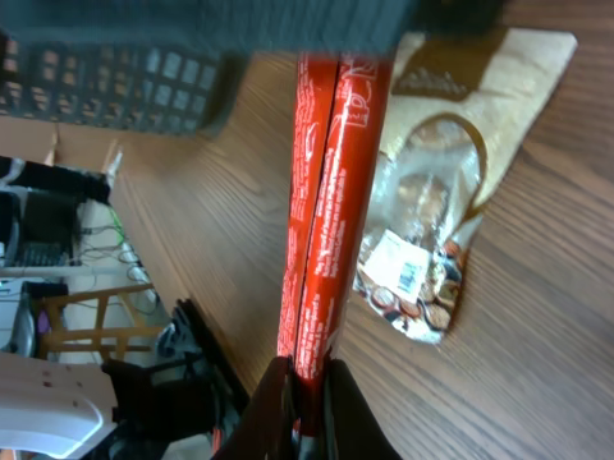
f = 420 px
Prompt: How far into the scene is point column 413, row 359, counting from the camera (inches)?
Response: 12.7in.

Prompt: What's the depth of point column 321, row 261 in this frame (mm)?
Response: 80mm.

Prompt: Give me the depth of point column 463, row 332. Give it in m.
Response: 0.295m.

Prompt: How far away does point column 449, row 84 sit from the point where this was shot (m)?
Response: 0.290m.

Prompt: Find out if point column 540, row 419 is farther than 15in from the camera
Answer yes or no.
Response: No.

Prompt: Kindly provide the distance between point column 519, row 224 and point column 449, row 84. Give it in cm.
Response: 10.9cm.

